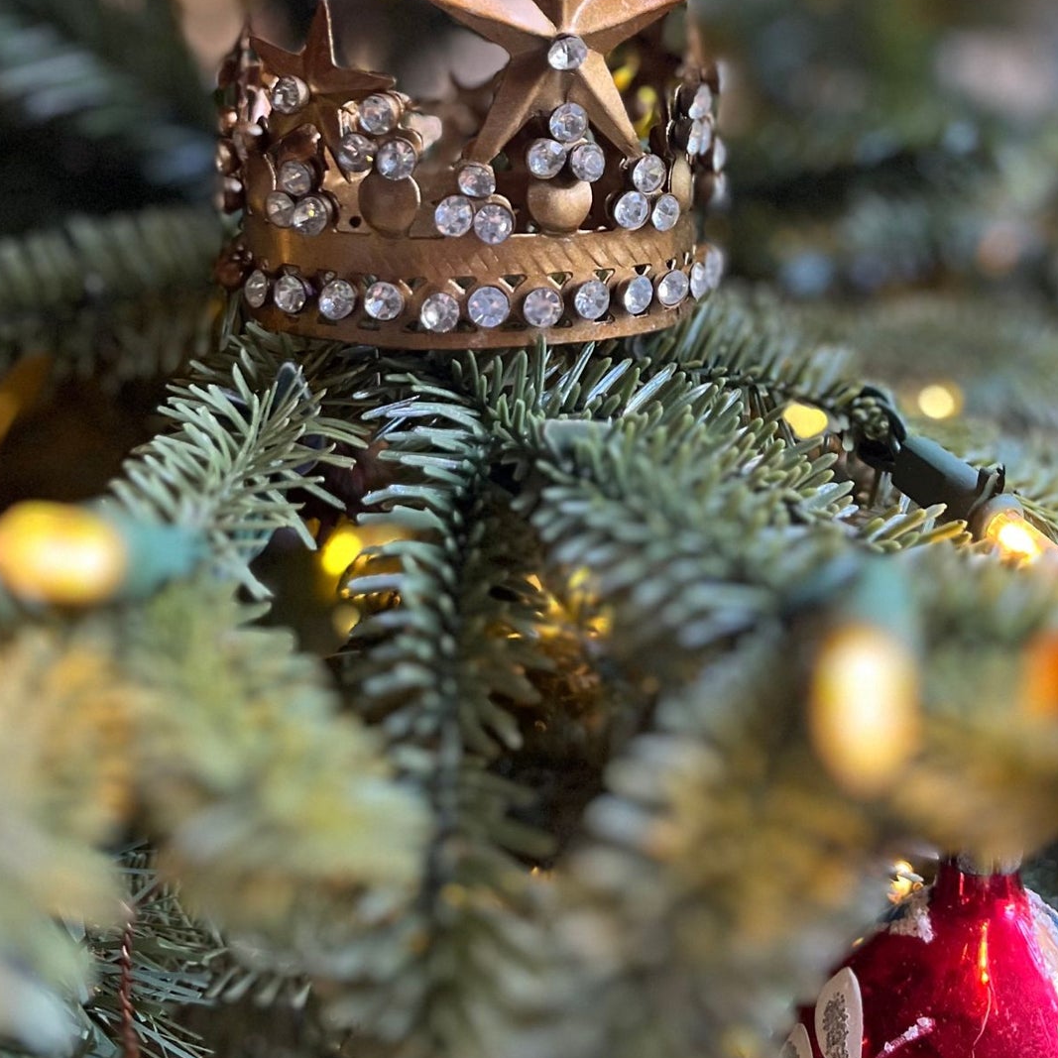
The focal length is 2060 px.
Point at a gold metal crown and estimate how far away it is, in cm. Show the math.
Pixel: (477, 178)
Endpoints: (233, 211), (717, 140)
Span in the image = sqrt((717 - 233)^2 + (211 - 140)^2) = 489 px
True span: about 7.7 cm
Distance = focal length * true span / span in the image = 2060 * 7.7 / 489 = 32.4 cm
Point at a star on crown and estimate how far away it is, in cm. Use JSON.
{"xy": [554, 45], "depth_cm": 31.8}
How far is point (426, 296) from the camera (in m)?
0.315
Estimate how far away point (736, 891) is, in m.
0.214
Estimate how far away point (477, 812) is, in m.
0.232
